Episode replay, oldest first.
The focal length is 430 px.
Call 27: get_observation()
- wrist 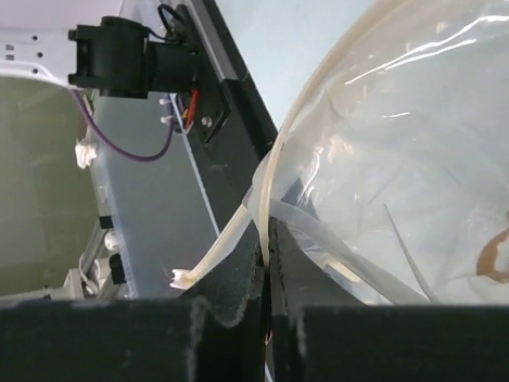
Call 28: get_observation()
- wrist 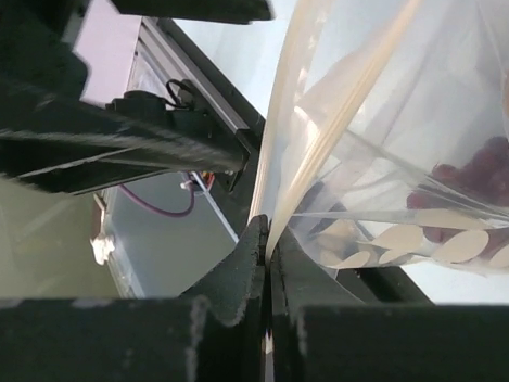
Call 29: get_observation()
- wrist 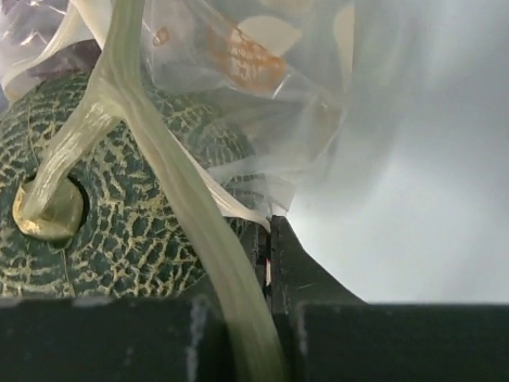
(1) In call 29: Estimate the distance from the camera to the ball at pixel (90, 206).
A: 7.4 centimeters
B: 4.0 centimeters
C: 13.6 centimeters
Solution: C
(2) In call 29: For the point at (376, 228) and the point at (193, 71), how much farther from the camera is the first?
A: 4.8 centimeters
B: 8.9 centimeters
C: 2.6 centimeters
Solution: A
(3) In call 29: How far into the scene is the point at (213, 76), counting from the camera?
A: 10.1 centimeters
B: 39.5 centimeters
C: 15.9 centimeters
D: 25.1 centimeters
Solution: C
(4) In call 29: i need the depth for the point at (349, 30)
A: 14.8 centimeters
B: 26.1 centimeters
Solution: A
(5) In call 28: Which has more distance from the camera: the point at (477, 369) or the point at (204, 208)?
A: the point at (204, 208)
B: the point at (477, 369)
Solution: A
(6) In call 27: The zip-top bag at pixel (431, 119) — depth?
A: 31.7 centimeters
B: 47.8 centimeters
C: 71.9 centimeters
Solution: A
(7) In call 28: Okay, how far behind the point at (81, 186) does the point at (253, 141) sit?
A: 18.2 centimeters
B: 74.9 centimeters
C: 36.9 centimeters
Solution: C
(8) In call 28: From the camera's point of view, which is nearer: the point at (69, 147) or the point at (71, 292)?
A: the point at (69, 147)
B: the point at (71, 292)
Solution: A
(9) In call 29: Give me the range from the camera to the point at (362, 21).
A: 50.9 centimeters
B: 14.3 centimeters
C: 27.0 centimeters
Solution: B
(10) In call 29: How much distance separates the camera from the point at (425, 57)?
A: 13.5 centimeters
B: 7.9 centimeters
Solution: A
